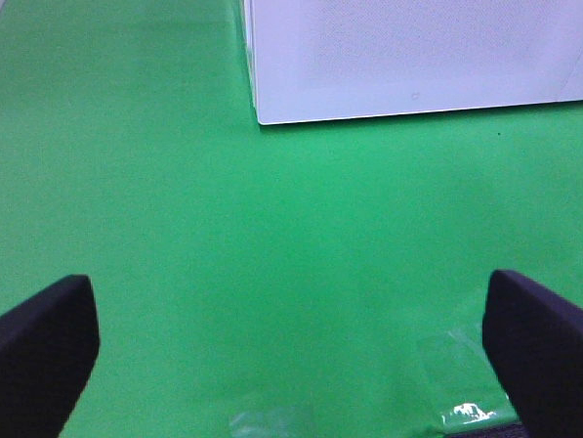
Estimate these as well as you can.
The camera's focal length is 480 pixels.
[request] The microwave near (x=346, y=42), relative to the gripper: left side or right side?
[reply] Right
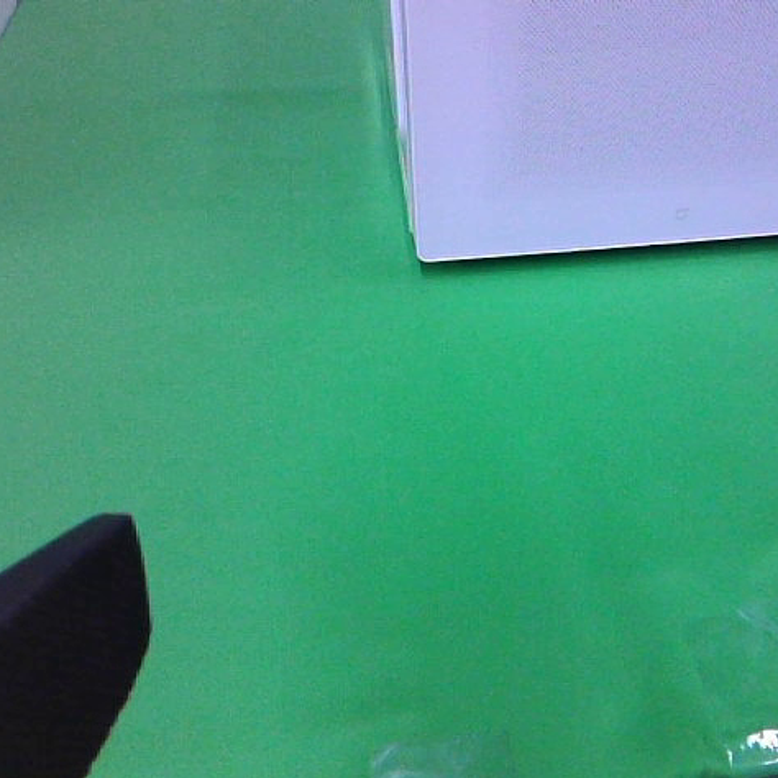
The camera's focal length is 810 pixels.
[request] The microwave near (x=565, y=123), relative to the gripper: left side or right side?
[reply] Right
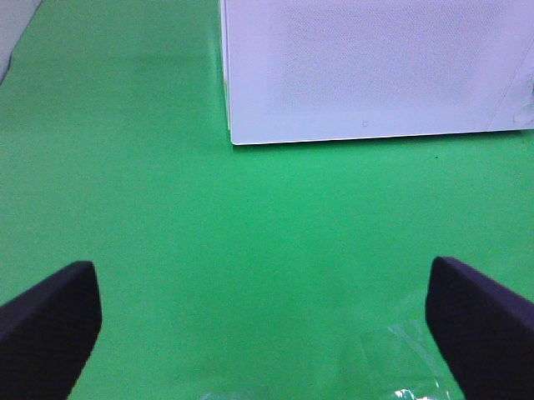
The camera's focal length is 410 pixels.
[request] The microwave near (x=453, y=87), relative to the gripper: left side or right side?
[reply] Right
